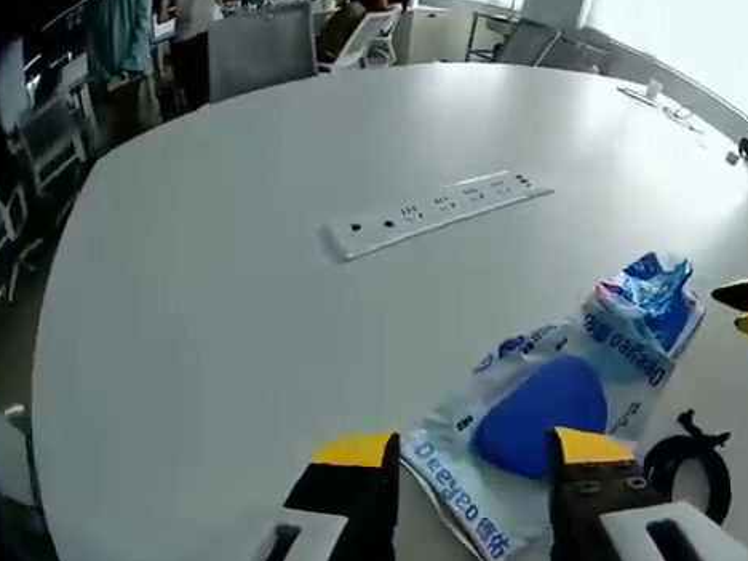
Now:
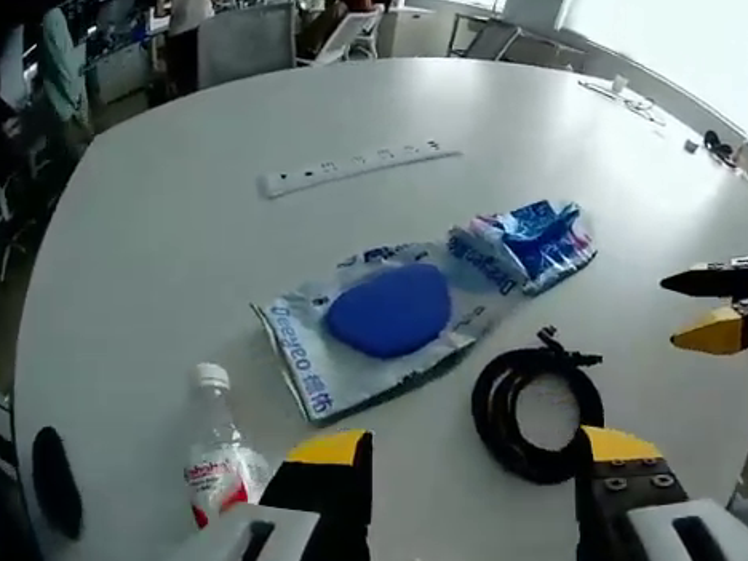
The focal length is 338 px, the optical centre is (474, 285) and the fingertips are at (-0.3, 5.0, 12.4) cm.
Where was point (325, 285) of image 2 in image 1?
[465, 400]
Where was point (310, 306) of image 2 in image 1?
[455, 431]
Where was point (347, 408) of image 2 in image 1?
[526, 544]
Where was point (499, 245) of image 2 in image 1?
[636, 323]
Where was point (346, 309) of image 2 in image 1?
[499, 429]
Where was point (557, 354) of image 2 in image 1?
[696, 438]
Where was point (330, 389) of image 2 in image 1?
[501, 528]
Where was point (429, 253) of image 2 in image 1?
[568, 339]
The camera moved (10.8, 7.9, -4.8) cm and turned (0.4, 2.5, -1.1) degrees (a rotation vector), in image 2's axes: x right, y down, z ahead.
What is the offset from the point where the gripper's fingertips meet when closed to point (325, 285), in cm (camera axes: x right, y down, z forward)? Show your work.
Same point in image 1: (465, 400)
Lens distortion: too large to triangulate
Depth by eye ≈ 26.6 cm
Right of the camera ≈ -12.6 cm
Down from the camera ≈ 0.0 cm
From the fingertips = (right, down, depth) - fingertips = (-12.6, 0.0, 26.6) - (-0.3, 5.0, 12.4) = (-12.3, -5.0, 14.2) cm
Would the fingertips close on that exact spot? no
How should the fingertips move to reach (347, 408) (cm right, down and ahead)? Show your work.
Same point in image 1: (526, 544)
Lens distortion: too large to triangulate
Depth by eye ≈ 21.0 cm
Right of the camera ≈ -8.7 cm
Down from the camera ≈ 8.4 cm
From the fingertips = (right, down, depth) - fingertips = (-8.7, 8.4, 21.0) - (-0.3, 5.0, 12.4) = (-8.4, 3.4, 8.6) cm
Would the fingertips close on that exact spot? no
